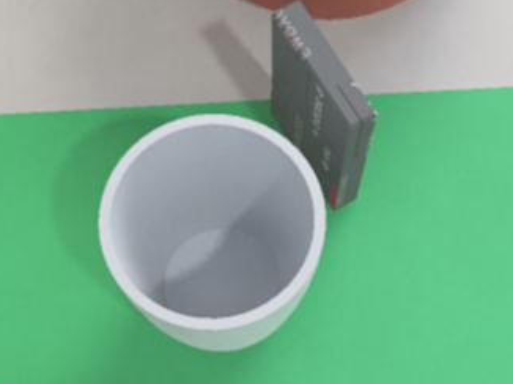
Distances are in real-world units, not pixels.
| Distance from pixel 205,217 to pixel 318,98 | 56 mm |
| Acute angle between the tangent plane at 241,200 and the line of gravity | 9 deg |
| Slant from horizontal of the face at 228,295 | 0 deg |
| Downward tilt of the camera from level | 70 deg |
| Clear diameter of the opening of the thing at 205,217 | 48 mm |
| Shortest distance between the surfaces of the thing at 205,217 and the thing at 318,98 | 14 mm |
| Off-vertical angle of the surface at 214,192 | 9 deg |
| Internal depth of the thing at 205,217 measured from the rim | 61 mm |
